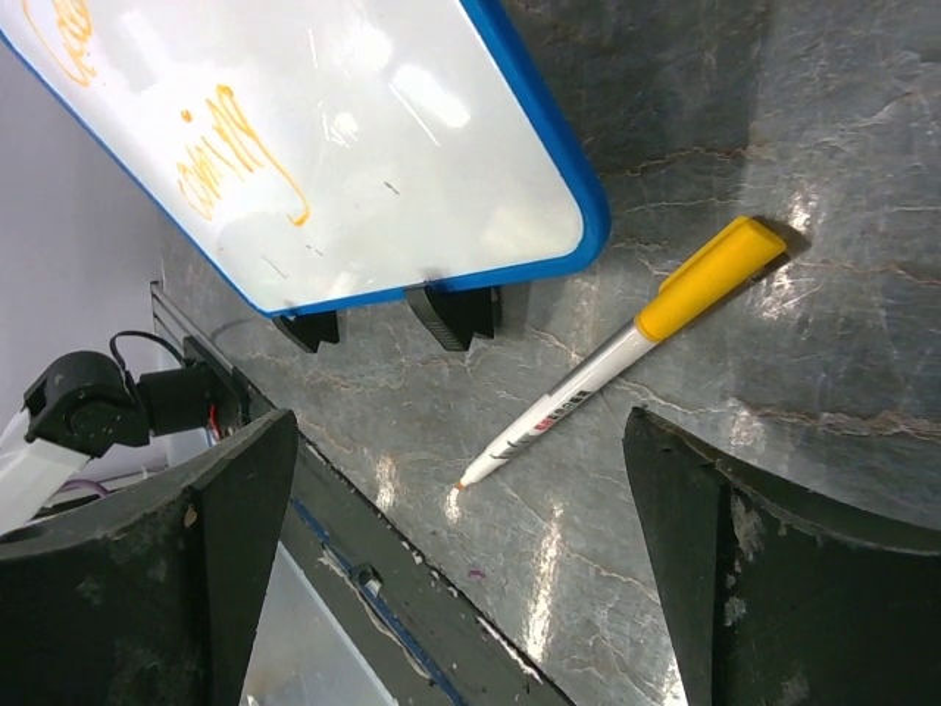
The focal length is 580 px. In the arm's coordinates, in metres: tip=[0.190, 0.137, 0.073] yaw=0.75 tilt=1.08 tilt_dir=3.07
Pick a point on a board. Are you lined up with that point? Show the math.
Board: pixel (350, 153)
Going straight down, the gripper lands at: (604, 389)
Error right in the picture ≈ -0.061 m
Error up in the picture ≈ 0.076 m
Picture right, in the arm's axes = (cos(yaw), sin(yaw)) = (cos(0.75), sin(0.75)) = (0.732, 0.682)
Picture up, in the arm's axes = (-sin(yaw), cos(yaw)) = (-0.682, 0.732)
Move = error right × picture right + error up × picture up = -0.061 × (0.732, 0.682) + 0.076 × (-0.682, 0.732) = (-0.096, 0.014) m
Target = tip + move = (0.190, 0.137) + (-0.096, 0.014) = (0.094, 0.151) m
Length of the move = √((-0.096)² + 0.014²) = 0.097 m
Lined up (within 0.02 m)? 0.097 ≥ 0.02, so no
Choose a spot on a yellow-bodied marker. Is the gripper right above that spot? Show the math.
Yellow-bodied marker: pixel (746, 246)
Going straight down, the gripper lands at: (604, 389)
Error right in the picture ≈ 0.046 m
Error up in the picture ≈ 0.045 m
Picture right, in the arm's axes = (cos(yaw), sin(yaw)) = (cos(0.75), sin(0.75)) = (0.732, 0.682)
Picture up, in the arm's axes = (-sin(yaw), cos(yaw)) = (-0.682, 0.732)
Move = error right × picture right + error up × picture up = 0.046 × (0.732, 0.682) + 0.045 × (-0.682, 0.732) = (0.003, 0.064) m
Target = tip + move = (0.190, 0.137) + (0.003, 0.064) = (0.193, 0.201) m
Length of the move = √(0.003² + 0.064²) = 0.064 m
Lined up (within 0.02 m)? 0.064 ≥ 0.02, so no
